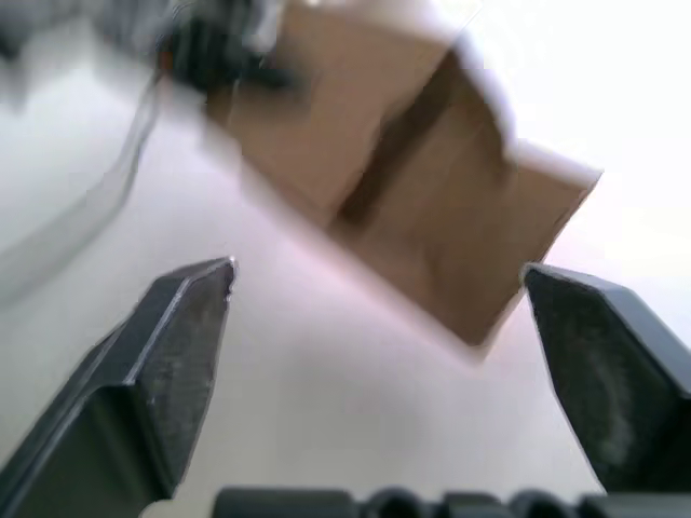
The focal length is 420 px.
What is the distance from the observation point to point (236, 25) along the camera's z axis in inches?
8.51

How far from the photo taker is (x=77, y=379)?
0.195 ft

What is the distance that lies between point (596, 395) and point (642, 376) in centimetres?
1.2

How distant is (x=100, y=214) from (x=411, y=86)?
24.7 cm

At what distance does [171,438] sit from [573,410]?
0.073 metres

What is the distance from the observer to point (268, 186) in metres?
0.203

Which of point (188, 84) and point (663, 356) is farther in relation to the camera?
point (188, 84)

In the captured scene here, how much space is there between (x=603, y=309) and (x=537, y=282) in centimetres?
2.7

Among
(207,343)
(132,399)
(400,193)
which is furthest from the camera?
(400,193)

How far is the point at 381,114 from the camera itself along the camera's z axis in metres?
0.180

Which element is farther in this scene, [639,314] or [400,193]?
[400,193]

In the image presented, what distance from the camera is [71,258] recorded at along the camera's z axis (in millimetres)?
286

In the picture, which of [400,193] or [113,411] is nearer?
[113,411]

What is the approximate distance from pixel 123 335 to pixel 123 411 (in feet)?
0.038

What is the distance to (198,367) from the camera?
78 mm

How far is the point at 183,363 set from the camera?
7.2 cm

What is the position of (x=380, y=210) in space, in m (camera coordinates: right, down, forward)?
(0.016, -0.021, 0.192)

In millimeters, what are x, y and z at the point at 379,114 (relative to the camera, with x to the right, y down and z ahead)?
(14, -60, 180)

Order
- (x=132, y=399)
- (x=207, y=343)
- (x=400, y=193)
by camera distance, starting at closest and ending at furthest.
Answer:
(x=132, y=399), (x=207, y=343), (x=400, y=193)

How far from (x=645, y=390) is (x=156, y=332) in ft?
0.244

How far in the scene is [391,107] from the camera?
17.9 cm

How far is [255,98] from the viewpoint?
0.210 metres

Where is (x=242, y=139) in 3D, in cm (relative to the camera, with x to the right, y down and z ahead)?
(-5.2, -5.8, 21.0)
